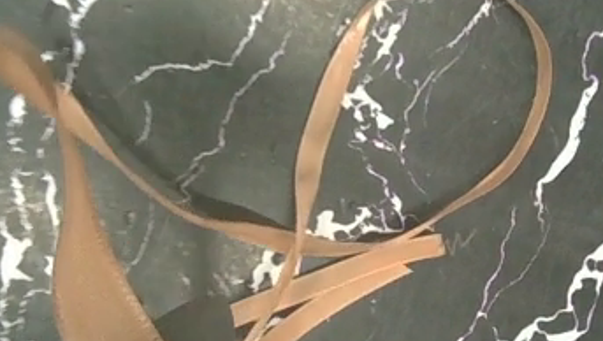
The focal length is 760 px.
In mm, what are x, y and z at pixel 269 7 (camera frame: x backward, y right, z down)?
(-281, -10, -57)

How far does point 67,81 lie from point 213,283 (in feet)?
0.289

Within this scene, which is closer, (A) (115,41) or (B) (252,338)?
(A) (115,41)

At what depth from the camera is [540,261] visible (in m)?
0.318

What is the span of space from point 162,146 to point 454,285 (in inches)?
5.07

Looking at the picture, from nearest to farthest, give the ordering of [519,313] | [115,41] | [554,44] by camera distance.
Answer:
[115,41]
[554,44]
[519,313]

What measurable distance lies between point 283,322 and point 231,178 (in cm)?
6.2

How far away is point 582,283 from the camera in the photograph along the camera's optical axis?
32.4cm

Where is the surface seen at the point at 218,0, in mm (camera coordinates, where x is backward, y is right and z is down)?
(-278, -27, -59)

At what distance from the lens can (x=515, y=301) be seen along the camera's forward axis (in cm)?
32.1

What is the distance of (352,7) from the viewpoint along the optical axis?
11.20 inches

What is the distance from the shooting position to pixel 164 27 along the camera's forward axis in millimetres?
277

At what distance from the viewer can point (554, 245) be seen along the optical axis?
318mm

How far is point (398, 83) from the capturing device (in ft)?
0.961

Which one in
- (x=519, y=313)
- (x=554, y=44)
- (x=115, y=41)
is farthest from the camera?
(x=519, y=313)

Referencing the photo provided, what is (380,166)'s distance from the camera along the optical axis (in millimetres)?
299

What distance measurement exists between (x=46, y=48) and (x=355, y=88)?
105 millimetres

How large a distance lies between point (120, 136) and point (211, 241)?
0.050 m

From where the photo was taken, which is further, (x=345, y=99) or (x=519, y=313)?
(x=519, y=313)

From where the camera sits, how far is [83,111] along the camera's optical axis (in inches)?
10.96

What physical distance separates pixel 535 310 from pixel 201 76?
0.563 ft

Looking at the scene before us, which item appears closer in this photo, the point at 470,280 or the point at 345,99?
the point at 345,99

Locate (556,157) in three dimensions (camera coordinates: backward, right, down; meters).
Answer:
(-0.309, 0.107, -0.006)
